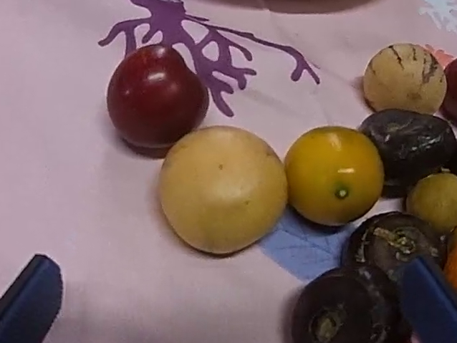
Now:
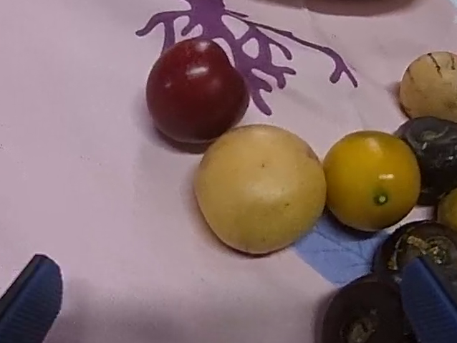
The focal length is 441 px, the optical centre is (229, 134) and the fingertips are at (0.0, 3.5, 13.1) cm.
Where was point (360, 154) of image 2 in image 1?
[320, 149]
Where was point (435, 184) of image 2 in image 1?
[402, 175]
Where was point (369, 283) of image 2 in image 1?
[336, 278]
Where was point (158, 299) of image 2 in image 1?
[126, 301]
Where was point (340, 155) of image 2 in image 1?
[301, 151]
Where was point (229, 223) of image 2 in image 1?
[192, 225]
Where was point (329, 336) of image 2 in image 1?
[298, 332]
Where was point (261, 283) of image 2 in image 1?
[227, 282]
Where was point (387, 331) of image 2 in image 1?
[355, 325]
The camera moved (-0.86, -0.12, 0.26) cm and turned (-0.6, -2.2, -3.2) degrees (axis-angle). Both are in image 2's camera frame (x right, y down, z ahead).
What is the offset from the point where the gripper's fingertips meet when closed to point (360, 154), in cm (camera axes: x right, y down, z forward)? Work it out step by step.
Match in image 1: (320, 149)
Lens distortion: too large to triangulate
Depth ≈ 15.1 cm
Right of the camera = (x - centre x) × depth / focal length = (360 - 229) × 15.1 / 441 = 4.5 cm
Down from the camera = (y - centre y) × depth / focal length = (154 - 134) × 15.1 / 441 = 0.7 cm
Offset = (right, down, depth) - fingertips = (4.5, 0.7, 15.1) - (0.0, 3.5, 13.1) = (4.5, -2.8, 2.0) cm
Between the fingers? no
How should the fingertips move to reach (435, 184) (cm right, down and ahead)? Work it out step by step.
Match in image 1: (402, 175)
Lens distortion: too large to triangulate
Depth ≈ 16.7 cm
Right of the camera ≈ 8.5 cm
Down from the camera ≈ 2.0 cm
Offset = (right, down, depth) - fingertips = (8.5, 2.0, 16.7) - (0.0, 3.5, 13.1) = (8.5, -1.5, 3.6) cm
Between the fingers? no
